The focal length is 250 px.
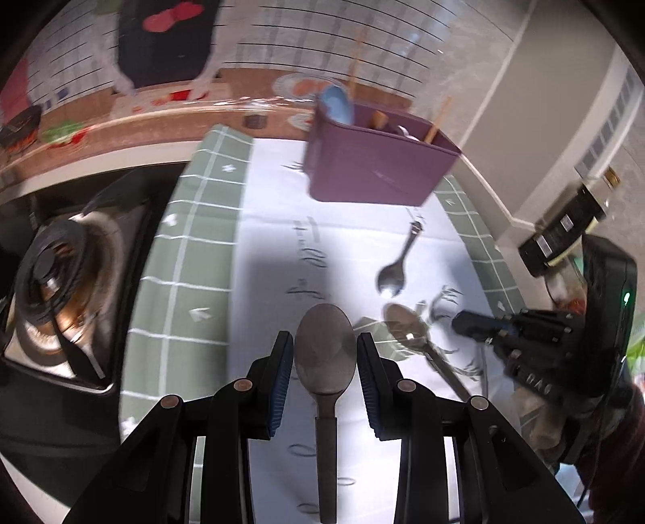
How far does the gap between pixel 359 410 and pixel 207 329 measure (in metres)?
0.134

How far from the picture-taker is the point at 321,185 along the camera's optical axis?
0.887ft

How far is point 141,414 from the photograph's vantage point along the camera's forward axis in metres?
0.113

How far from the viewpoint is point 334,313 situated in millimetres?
137

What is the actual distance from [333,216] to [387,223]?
0.232 feet

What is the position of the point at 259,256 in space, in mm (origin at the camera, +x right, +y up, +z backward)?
(-60, 14, -225)

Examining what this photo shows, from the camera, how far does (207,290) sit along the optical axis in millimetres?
191

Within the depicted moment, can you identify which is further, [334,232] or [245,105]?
[245,105]

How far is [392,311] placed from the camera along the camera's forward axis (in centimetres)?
22.9

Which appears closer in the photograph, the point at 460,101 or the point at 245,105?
the point at 245,105

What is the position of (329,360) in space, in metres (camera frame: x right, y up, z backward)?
(0.003, -0.047, -0.126)

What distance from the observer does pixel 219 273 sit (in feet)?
0.665

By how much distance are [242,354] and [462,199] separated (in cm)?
41.9

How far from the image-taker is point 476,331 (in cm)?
17.0

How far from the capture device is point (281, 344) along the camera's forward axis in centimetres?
11.1

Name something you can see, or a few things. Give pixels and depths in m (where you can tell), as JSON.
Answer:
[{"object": "dark bottle", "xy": [564, 230]}, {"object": "gas burner", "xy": [53, 282]}, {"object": "large grey spoon", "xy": [325, 351], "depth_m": 0.127}, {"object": "small teaspoon", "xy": [390, 278], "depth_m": 0.250}, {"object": "purple utensil caddy", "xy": [375, 173], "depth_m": 0.266}]

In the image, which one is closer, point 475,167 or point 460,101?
point 460,101

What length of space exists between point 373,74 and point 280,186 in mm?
233
